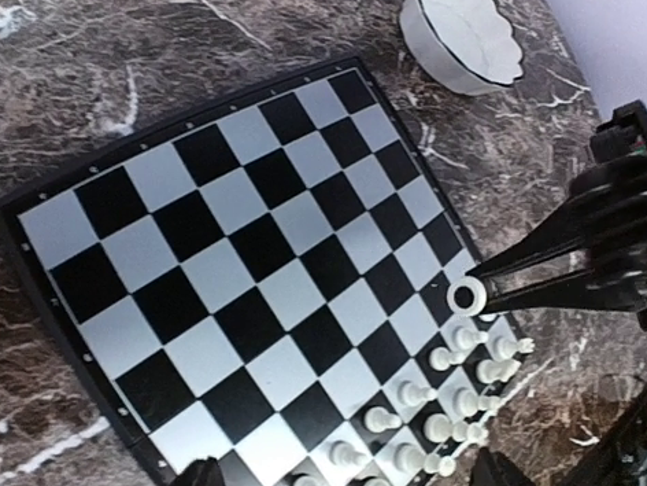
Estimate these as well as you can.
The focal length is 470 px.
How far left or right of the fingertips is the white bowl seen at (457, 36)?
right by 117 millimeters
how far in front of the tool tip is the white bowl, along the approach
424 millimeters
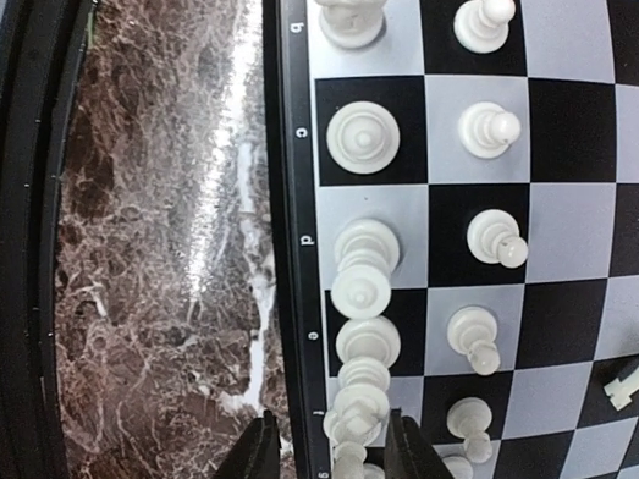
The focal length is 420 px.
How far left or right of the fingertips is the board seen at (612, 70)?
right by 88 millimeters
how far in front of the tool tip is the board, along the approach
54 millimeters
